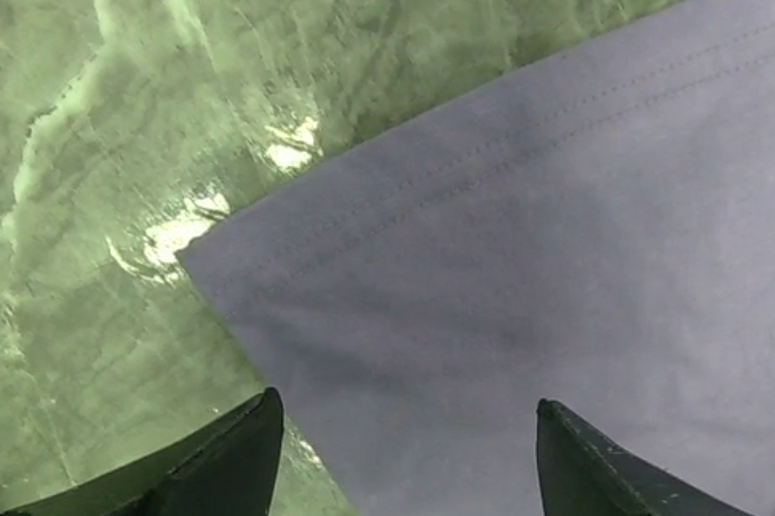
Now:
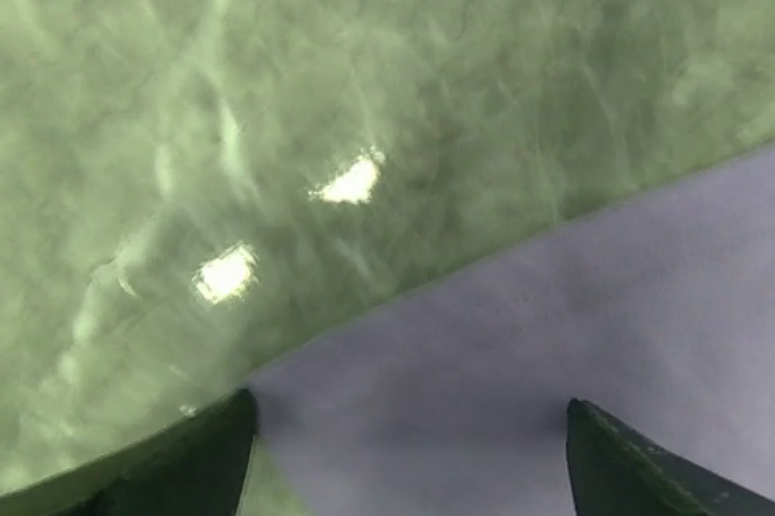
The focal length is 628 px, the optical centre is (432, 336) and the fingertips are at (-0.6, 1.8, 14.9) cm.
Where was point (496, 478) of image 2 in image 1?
[455, 343]
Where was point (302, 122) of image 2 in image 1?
out of view
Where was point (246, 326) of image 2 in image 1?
[198, 181]
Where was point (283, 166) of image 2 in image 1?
[231, 5]
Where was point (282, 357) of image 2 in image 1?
[234, 216]
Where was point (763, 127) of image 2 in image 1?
out of view
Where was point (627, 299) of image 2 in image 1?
[574, 149]
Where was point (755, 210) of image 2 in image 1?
[695, 57]
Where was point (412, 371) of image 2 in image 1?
[367, 228]
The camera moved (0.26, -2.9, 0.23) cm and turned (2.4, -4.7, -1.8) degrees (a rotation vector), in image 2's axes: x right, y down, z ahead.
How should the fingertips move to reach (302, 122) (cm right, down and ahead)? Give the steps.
In image 1: out of view, so can't triangulate
Estimated depth ≈ 13.3 cm
Right of the camera = (x - centre x) · depth / focal length = (302 - 432) · 13.3 / 628 = -2.8 cm
Down from the camera = (y - centre y) · depth / focal length = (122 - 336) · 13.3 / 628 = -4.5 cm
From the fingertips = (right, down, depth) - fingertips = (-2.8, -4.5, 13.3) - (-0.6, 1.8, 14.9) = (-2.2, -6.3, -1.6) cm
Would the fingertips close on that exact spot? no
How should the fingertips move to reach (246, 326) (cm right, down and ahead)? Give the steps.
In image 1: (198, 181)
Lens distortion: small
Without the rotation = (198, 181) rotated by (-2.4, 4.7, 1.8) degrees = (261, 206)
Shift in y = 206 - 326 = -120 px
Pixels from centre = 206 - 336 = -130 px
Depth = (focal length · move down - pixels from centre · move ahead) / shift = (628 · (-2.9) - (-130) · 0.23) / (-120) = (-1821.2 - (-29.9)) / (-120) = -1791.3 / (-120) = 14.9 cm
Right of the camera = (x - centre x) · depth / focal length = (246 - 432) · 14.9 / 628 = -4.4 cm
Down from the camera = (y - centre y) · depth / focal length = (326 - 336) · 14.9 / 628 = -0.2 cm
From the fingertips = (right, down, depth) - fingertips = (-4.4, -0.2, 14.9) - (-0.6, 1.8, 14.9) = (-3.8, -2.0, 0.0) cm
Would the fingertips close on that exact spot? maybe
